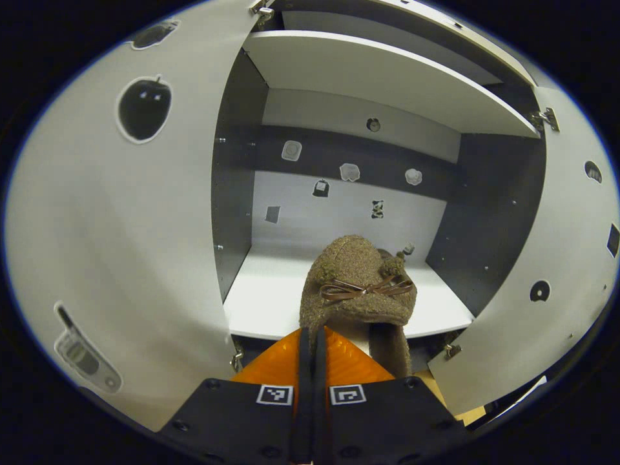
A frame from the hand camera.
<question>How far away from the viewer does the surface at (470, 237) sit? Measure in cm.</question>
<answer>About 36.3 cm from the camera.</answer>
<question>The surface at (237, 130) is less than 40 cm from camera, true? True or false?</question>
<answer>True.</answer>
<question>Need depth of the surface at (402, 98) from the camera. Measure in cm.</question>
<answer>Approximately 29.4 cm.</answer>
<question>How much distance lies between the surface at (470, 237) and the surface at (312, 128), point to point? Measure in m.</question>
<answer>Looks like 0.441 m.</answer>
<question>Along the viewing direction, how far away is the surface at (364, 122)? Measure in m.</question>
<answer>I'd estimate 0.375 m.</answer>
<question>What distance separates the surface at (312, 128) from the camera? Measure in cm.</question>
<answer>About 38.1 cm from the camera.</answer>
